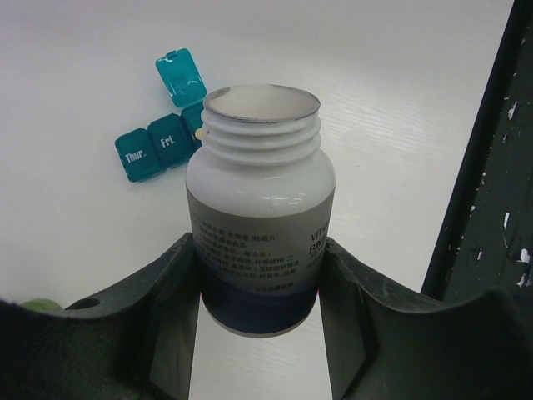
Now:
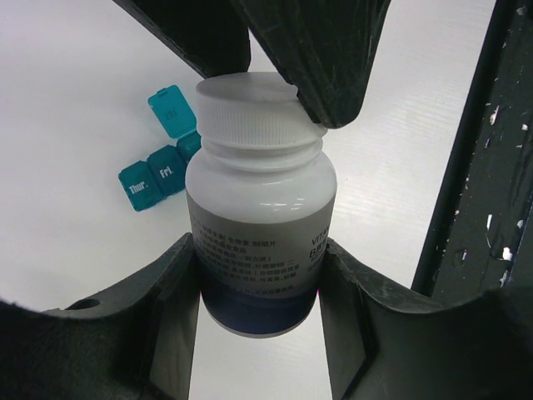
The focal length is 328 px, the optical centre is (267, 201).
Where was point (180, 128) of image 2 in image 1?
[186, 97]
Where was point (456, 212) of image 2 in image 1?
[472, 207]
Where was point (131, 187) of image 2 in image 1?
[127, 156]
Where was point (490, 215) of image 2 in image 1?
[507, 213]
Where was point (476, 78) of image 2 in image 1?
[494, 72]
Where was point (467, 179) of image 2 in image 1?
[484, 174]
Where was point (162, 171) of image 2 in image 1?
[163, 140]
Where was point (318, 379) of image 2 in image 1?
[316, 385]
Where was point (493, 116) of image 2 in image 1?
[511, 111]
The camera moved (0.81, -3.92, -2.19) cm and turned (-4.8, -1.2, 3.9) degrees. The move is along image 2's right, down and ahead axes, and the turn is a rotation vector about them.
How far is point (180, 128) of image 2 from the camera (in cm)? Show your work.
In image 1: (186, 97)
Lens distortion: small
Without the rotation = (186, 97) rotated by (4.8, 1.2, -3.9) degrees = (183, 72)
Shift in y = 72 − 128 = -56 px
Pixels from centre = 72 − 201 = -129 px
Depth = (focal length × move down − pixels from centre × move ahead) ÷ shift = (328 × (-3.92) − (-129) × (-2.19)) ÷ (-56) = (-1285.76 − 282.51) ÷ (-56) = -1568.27 ÷ (-56) = 28.0 cm
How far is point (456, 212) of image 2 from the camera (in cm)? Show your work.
In image 1: (472, 207)
Lens distortion: small
Without the rotation = (472, 207) rotated by (4.8, 1.2, -3.9) degrees = (481, 165)
Shift in y = 165 − 212 = -47 px
Pixels from centre = 165 − 201 = -36 px
Depth = (focal length × move down − pixels from centre × move ahead) ÷ shift = (328 × (-3.92) − (-36) × (-2.19)) ÷ (-47) = (-1285.76 − 78.84) ÷ (-47) = -1364.6 ÷ (-47) = 29.0 cm
